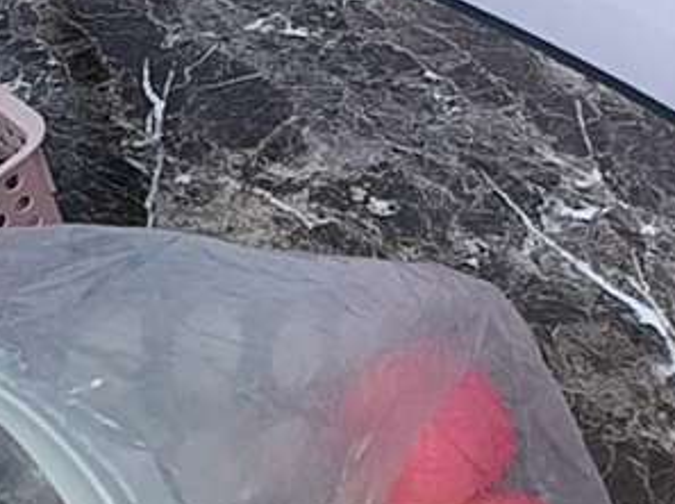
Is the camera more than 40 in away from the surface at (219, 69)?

No

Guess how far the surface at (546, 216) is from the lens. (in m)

0.399 m

